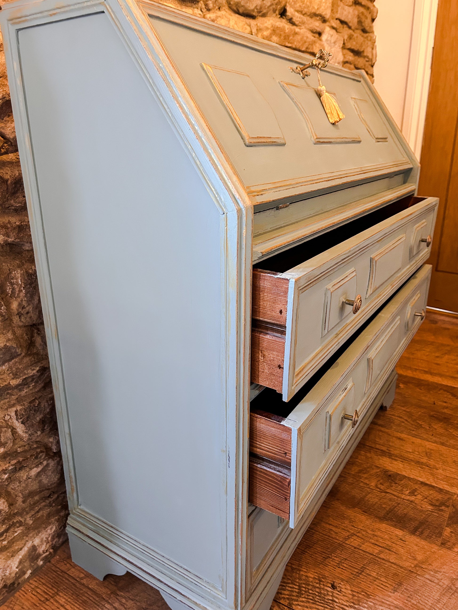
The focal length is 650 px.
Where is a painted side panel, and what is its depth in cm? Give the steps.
Location: (130, 295)
Edges: (79, 17), (186, 568)
Apparent size = √((186 - 79)² + (568 - 17)²) = 561 px
True size ≈ 89.6 cm
Distance from the camera = focal length · true size / apparent size = 650 · 89.6 / 561 = 103.8 cm
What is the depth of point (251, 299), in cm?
92.7
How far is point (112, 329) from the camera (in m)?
1.083
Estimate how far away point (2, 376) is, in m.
1.185
